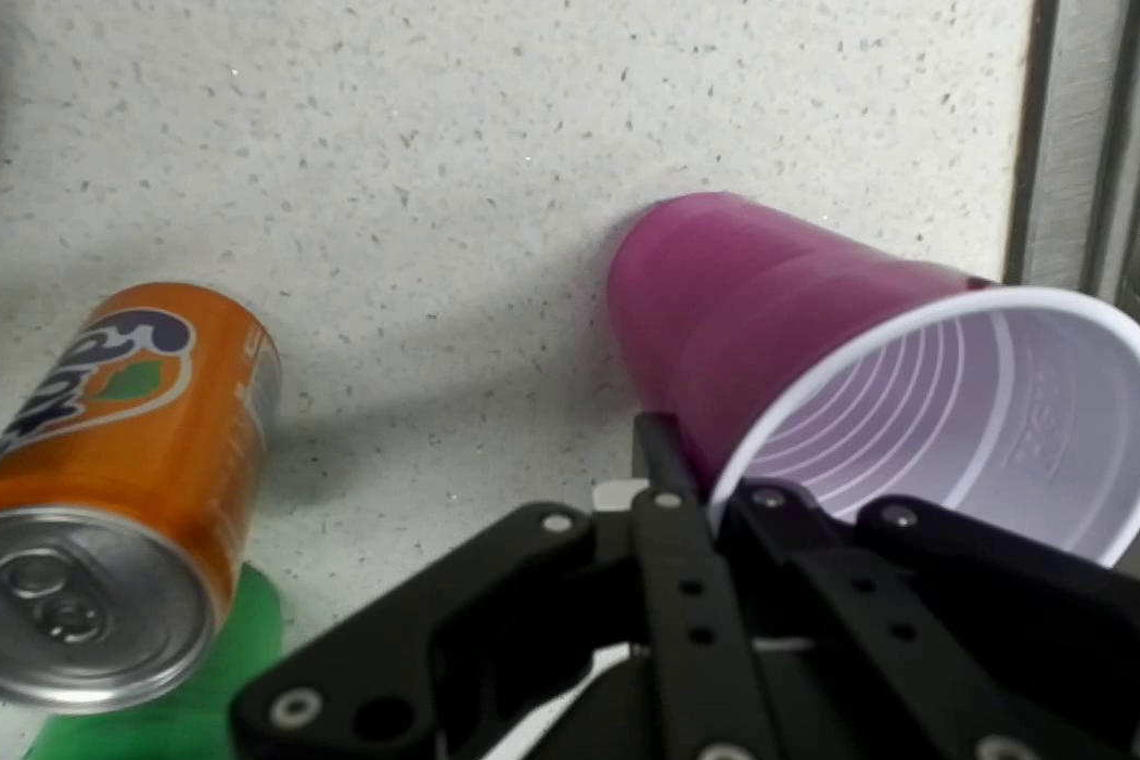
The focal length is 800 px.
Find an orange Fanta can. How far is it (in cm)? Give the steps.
Position in the image: (72, 581)
Endpoints: (8, 424), (233, 591)
Size in pixels = sqrt((233 - 8)^2 + (591 - 424)^2) = 280 px
Physical size: about 5.8 cm
Depth = focal length * physical size / size in pixels = 800 * 5.8 / 280 = 16.6 cm
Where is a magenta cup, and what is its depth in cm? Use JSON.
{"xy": [896, 364], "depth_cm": 19.5}
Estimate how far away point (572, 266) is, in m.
0.24
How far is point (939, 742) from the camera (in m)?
0.07
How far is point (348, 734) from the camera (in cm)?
8.5
